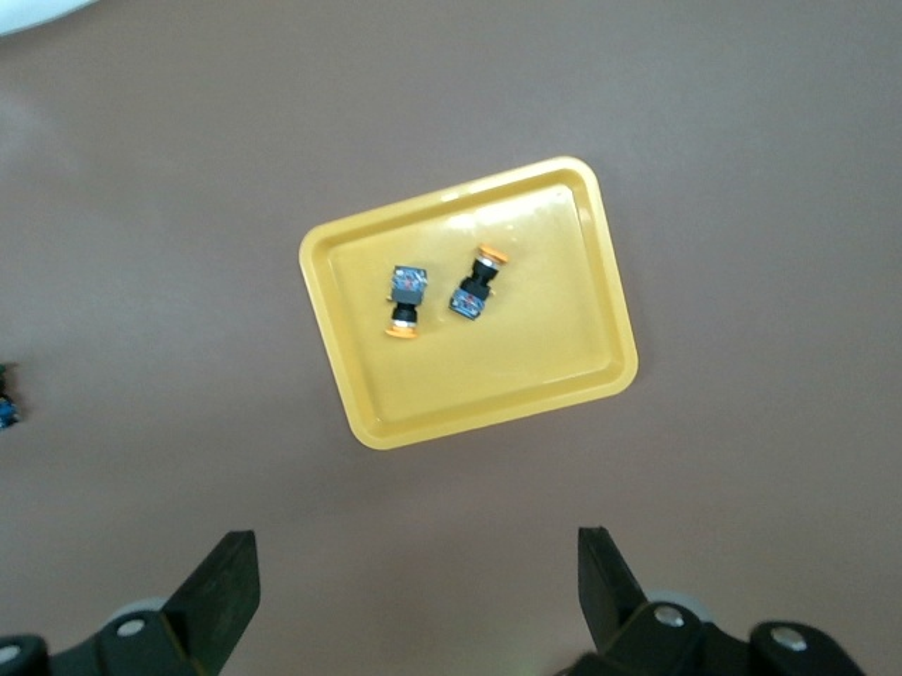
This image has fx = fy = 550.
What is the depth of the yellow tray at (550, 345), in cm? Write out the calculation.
Actual span: about 33.5 cm
Edge pixels: (325, 348), (616, 267)
Apparent span = sqrt((616 - 325)^2 + (348 - 267)^2) = 302 px
Depth = focal length * actual span / apparent span = 550 * 33.5 / 302 = 61.0 cm
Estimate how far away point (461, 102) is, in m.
0.590
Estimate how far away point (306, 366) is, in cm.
65.2
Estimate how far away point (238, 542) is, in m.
0.143
